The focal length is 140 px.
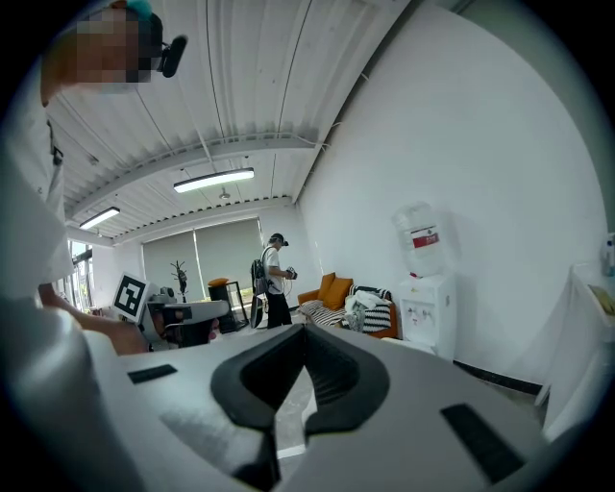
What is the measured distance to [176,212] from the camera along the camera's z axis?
2526mm

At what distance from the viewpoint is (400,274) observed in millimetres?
1176

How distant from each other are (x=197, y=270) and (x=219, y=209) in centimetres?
149.6

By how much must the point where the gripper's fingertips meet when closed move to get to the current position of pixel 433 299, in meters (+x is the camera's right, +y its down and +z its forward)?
(0.696, 0.211, 0.521)

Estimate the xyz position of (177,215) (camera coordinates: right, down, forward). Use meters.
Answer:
(-3.036, -0.826, 2.659)

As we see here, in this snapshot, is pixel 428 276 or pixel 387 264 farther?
pixel 387 264

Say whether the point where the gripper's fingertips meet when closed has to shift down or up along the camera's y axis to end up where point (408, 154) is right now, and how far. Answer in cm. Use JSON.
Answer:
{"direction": "up", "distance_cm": 78.0}

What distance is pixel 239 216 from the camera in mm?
3257

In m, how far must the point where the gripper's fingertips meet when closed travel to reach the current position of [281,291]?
1.741

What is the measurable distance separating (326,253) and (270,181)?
1.779 m

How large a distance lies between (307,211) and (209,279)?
2692mm

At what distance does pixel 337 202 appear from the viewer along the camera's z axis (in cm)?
193.0

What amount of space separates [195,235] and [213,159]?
7.437ft

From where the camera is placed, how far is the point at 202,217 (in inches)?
112.57

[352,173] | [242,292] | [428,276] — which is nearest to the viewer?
[428,276]

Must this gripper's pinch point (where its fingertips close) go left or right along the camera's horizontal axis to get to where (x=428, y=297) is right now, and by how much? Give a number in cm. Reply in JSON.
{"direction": "right", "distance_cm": 68.1}

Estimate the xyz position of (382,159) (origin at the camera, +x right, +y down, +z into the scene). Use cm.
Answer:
(66.2, -81.5, 107.6)

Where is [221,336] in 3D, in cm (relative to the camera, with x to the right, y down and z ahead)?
(-169.4, 167.9, 236.3)

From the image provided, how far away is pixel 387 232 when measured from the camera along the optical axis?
4.067 feet

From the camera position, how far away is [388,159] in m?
1.024

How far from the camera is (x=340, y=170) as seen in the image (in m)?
1.705

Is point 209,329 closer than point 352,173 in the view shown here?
Yes

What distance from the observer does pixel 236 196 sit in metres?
2.850

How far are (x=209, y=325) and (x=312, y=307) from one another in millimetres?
2074

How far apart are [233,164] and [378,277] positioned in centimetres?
252.1

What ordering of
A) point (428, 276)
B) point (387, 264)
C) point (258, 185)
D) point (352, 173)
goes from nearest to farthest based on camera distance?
point (428, 276), point (387, 264), point (352, 173), point (258, 185)

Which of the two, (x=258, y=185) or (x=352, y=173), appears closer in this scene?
(x=352, y=173)
